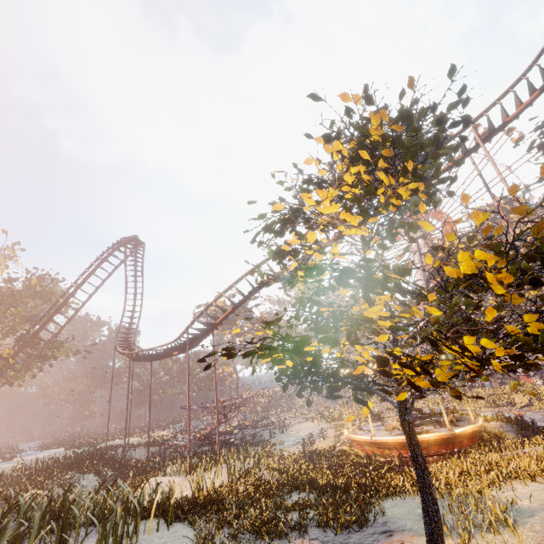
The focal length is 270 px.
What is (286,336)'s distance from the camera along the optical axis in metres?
4.56

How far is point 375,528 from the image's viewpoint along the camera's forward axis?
20.4 feet

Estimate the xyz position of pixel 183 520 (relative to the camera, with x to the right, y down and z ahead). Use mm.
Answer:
(-2504, 7009, 7668)

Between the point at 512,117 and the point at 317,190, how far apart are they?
19.3 m

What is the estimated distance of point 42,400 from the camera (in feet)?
262

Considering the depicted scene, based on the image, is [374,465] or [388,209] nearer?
[388,209]

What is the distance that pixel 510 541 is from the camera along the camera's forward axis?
516cm

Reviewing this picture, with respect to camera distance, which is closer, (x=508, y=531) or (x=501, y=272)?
(x=501, y=272)

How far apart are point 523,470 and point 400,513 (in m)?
4.11

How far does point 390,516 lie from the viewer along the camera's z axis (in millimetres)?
6668

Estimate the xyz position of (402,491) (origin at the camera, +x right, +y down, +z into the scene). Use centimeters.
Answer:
(390, 657, 813)

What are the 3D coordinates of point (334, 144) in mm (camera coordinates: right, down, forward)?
(999, -2033, 4352)

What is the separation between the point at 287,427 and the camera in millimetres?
33188

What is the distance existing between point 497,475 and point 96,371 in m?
82.1

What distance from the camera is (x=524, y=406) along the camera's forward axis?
2628cm

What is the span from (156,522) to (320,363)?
25.6 feet

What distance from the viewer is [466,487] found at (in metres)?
7.66

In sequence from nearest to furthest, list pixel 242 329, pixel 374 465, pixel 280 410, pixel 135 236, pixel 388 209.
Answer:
pixel 388 209
pixel 374 465
pixel 135 236
pixel 280 410
pixel 242 329

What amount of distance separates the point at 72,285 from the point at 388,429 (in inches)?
1153

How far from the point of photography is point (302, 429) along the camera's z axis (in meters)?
30.3

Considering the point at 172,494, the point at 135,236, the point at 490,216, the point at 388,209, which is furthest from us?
the point at 490,216

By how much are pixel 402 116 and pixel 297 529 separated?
893 cm

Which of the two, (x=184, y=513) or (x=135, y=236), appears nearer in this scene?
(x=184, y=513)
